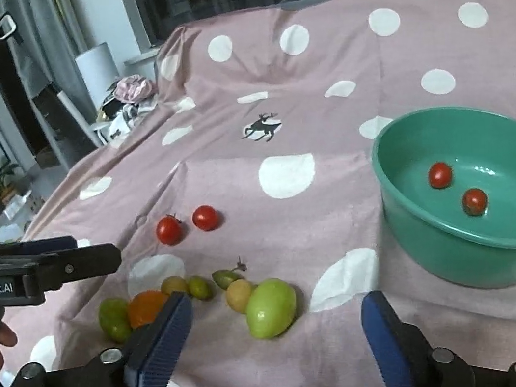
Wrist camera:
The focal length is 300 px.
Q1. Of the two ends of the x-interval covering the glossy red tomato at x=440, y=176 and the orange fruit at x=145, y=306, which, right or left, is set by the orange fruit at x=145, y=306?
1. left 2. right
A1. 1

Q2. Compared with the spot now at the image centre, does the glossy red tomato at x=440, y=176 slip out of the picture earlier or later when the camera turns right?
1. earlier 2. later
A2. 2

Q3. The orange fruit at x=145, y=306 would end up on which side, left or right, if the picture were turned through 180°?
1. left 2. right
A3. 2

